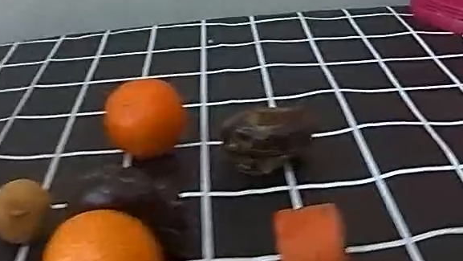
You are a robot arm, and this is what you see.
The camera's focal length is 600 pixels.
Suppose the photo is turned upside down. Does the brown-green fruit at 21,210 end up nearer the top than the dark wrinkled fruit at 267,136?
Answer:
yes
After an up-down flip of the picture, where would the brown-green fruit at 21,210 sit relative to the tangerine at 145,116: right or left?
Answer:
left
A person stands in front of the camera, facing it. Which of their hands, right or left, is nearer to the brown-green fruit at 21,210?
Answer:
right
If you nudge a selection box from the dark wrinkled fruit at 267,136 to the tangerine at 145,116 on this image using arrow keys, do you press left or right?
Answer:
left
